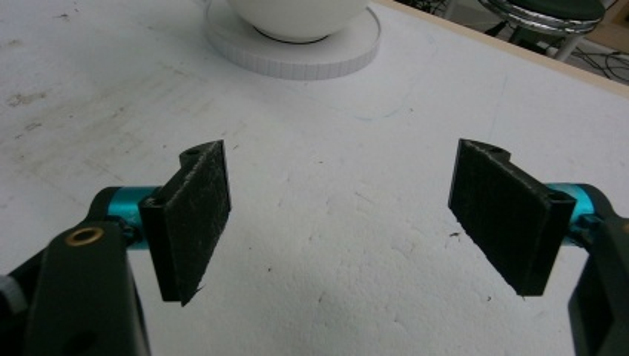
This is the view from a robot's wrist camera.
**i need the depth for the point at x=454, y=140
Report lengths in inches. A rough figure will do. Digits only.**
10

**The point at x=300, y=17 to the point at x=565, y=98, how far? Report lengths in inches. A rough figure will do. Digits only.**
10

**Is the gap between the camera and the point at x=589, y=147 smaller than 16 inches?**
Yep

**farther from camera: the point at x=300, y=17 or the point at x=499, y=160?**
point at x=300, y=17

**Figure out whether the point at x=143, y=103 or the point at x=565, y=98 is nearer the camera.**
point at x=143, y=103

